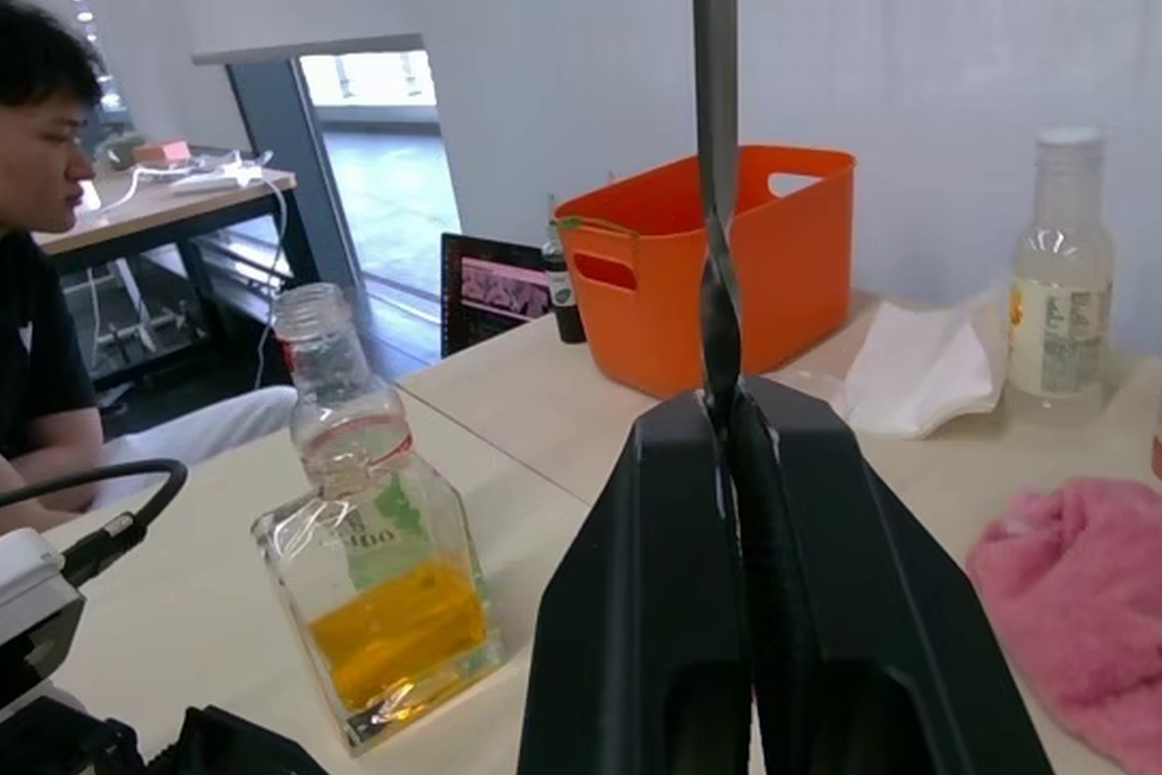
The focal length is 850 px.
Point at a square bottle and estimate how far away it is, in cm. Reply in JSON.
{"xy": [384, 581], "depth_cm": 38.6}
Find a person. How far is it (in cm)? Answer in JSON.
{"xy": [20, 270], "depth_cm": 103.5}
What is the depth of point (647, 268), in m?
0.611
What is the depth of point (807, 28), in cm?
92.0
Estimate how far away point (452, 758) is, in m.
0.392
